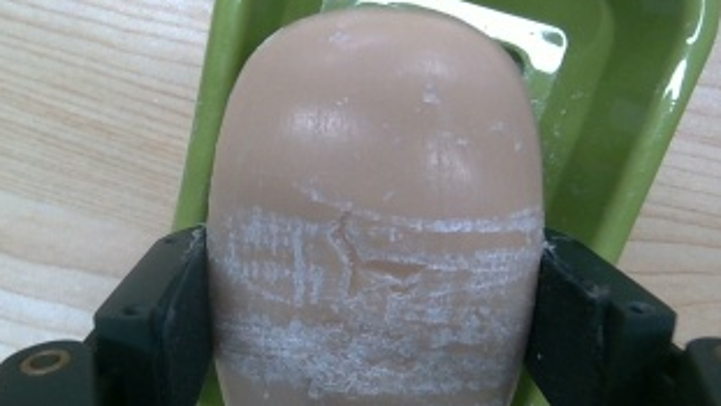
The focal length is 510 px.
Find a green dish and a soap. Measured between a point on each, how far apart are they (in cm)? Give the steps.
Green dish: pixel (606, 31), depth ~ 11.4 cm
Soap: pixel (376, 216), depth ~ 6.9 cm
Gap in the image plane ~ 7.2 cm
Depth gap = 11.4 - 6.9 = 4.5 cm
Straight-line distance = sqrt(gap in the image plane**2 + depth gap**2) = sqrt(7.2**2 + 4.5**2) = 8.5 cm
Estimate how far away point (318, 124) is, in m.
0.069
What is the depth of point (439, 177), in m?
0.069
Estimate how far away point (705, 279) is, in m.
0.139
